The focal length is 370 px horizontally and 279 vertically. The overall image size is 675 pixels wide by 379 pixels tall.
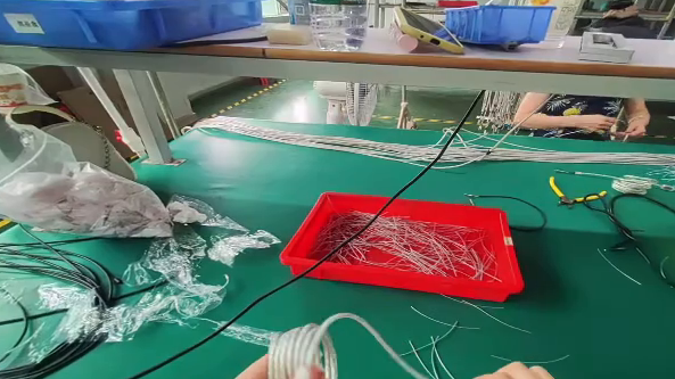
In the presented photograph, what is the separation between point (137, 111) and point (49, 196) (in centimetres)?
35.6

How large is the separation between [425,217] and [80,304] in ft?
1.93

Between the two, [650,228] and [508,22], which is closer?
[508,22]

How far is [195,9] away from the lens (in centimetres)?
46.9

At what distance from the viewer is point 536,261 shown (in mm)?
655

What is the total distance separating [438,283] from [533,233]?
0.30 m

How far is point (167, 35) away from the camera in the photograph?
0.44m

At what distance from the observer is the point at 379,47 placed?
430 millimetres

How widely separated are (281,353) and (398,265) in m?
0.40

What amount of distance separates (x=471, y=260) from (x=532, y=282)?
11.1 centimetres

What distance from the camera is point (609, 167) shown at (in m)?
0.95

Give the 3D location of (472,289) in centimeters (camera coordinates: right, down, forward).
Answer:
(21.6, 20.7, 56.3)

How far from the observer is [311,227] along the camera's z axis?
69.4cm

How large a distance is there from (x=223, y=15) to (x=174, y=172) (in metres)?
0.63

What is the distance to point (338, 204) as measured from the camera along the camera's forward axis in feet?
2.50

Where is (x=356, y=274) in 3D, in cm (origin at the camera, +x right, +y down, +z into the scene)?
(3.4, 17.5, 58.0)

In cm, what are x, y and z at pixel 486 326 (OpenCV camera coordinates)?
(22.0, 26.3, 52.0)

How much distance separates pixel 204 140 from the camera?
1.17m

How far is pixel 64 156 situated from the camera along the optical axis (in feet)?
2.21
